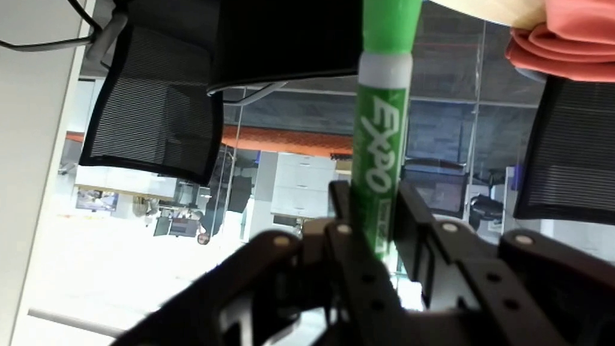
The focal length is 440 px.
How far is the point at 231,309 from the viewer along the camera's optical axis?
9.5 centimetres

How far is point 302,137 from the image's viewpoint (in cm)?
431.3

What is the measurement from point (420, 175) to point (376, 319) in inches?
158.82

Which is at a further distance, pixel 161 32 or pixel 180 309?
pixel 161 32

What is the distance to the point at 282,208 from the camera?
4945 mm

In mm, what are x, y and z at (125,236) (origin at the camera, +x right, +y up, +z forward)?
(-1974, -687, 4732)

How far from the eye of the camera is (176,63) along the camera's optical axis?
4.923 feet

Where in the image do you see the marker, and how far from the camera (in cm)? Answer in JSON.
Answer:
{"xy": [387, 118], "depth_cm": 13.9}

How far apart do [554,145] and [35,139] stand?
1880 mm

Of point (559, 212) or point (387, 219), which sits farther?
point (559, 212)

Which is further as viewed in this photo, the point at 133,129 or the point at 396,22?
the point at 133,129

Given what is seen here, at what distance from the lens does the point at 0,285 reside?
1811 millimetres

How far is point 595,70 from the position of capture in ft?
1.751

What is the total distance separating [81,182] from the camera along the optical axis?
180.83 inches

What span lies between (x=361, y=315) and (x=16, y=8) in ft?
6.413

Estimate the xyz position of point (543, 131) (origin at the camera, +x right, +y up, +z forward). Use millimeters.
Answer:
(567, 101, 1083)

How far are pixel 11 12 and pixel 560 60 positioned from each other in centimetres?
178.7

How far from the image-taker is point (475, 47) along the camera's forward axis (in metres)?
2.673
